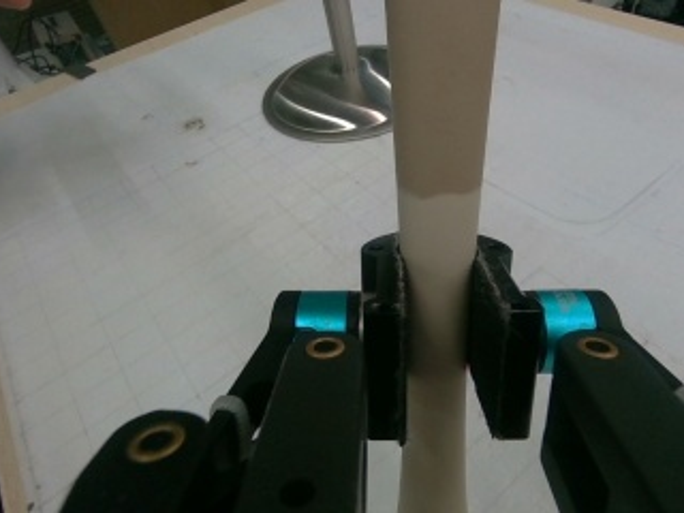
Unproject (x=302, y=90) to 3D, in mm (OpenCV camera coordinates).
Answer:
(-31, -135, 383)

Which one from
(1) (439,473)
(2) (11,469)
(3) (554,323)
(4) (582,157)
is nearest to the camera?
(3) (554,323)

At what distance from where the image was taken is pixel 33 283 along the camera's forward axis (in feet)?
0.96

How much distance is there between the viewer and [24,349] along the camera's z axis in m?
0.26

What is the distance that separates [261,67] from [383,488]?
384 millimetres

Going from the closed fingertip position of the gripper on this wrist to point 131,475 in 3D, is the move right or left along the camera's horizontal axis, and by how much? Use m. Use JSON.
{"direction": "left", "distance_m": 0.041}

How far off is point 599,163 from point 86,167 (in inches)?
14.43

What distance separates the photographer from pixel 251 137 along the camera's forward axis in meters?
0.36

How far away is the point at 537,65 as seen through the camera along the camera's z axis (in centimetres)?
36.0

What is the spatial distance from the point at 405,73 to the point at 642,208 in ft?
0.77

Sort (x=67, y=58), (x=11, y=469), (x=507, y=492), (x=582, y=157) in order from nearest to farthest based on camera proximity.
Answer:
(x=507, y=492)
(x=11, y=469)
(x=582, y=157)
(x=67, y=58)

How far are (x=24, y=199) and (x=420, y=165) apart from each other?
375 mm

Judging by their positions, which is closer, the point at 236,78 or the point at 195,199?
the point at 195,199

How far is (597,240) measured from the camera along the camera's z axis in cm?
23.3

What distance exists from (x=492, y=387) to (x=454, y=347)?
1.4cm

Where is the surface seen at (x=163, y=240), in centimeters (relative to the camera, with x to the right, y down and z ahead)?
(-10.9, -1.0, 29.7)

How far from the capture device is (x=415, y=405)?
0.324 ft

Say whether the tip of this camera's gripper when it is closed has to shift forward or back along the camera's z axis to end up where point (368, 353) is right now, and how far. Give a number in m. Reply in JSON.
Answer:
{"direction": "back", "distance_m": 0.035}

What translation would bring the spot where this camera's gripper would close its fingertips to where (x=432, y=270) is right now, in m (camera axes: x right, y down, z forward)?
(-0.003, -0.004, -0.028)

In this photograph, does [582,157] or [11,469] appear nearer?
[11,469]

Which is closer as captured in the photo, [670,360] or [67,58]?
[670,360]

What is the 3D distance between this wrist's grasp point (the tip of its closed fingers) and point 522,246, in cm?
15.1

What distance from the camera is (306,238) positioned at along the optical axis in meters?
0.27

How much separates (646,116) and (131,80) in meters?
0.45

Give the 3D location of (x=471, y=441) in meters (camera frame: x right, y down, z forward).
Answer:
(0.052, 0.074, 0.181)

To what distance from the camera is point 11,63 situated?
6.209 ft

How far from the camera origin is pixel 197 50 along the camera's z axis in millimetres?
494
